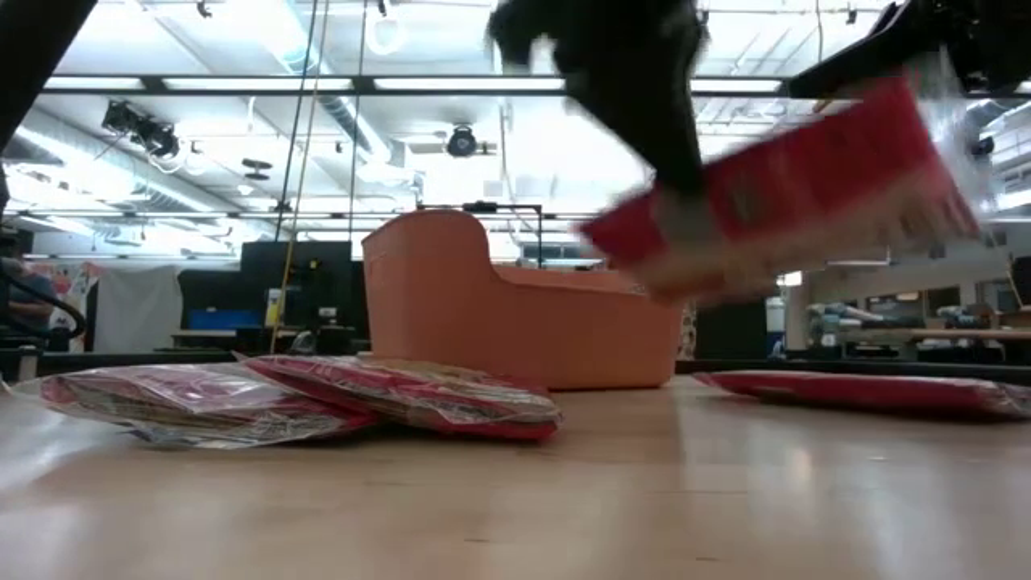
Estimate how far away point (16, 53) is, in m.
0.34
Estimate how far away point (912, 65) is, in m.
0.30
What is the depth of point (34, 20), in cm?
34.0
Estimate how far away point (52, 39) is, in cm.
35.3
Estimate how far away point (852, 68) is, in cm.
31.0
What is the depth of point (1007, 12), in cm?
23.1
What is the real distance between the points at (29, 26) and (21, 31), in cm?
0.6
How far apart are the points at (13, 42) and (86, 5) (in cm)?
5.0
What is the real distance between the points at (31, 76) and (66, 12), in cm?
5.1
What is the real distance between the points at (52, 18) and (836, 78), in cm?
50.2
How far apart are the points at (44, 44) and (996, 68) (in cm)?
55.0
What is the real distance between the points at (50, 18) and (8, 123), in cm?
8.1
